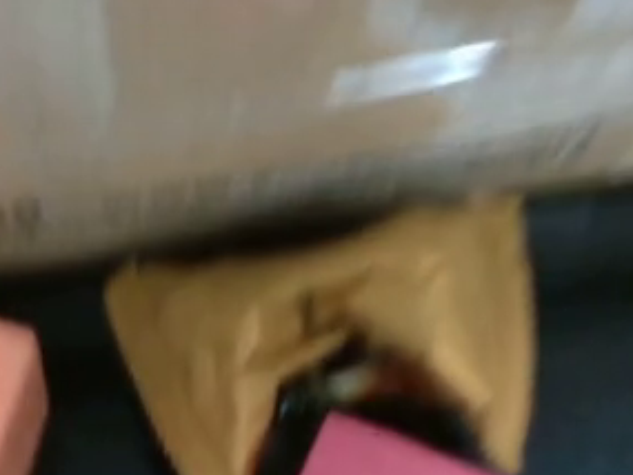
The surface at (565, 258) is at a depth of 0.269 m.
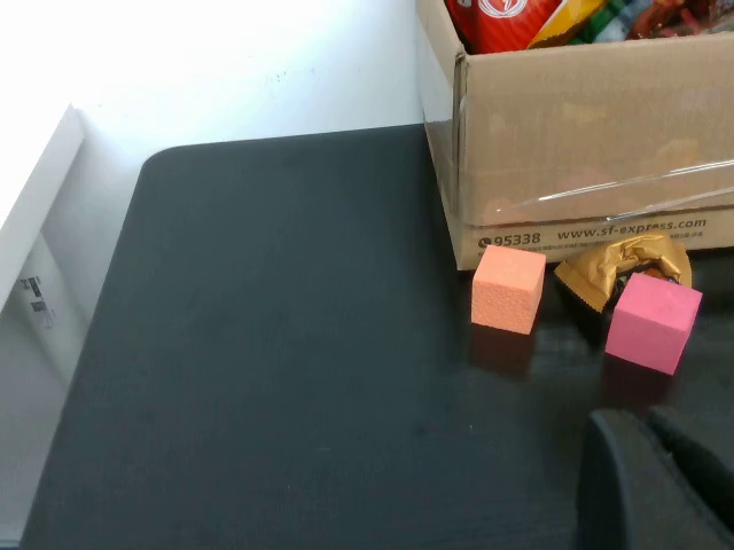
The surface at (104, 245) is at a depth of 0.745 m.
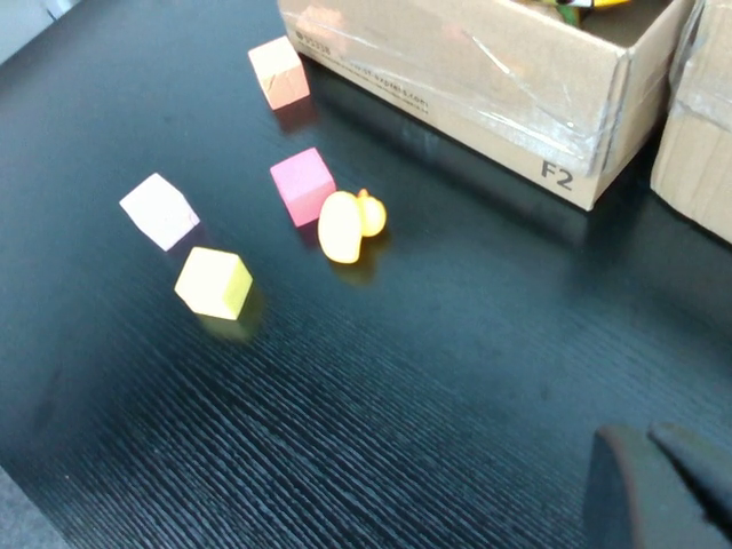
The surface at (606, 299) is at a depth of 0.453 m.
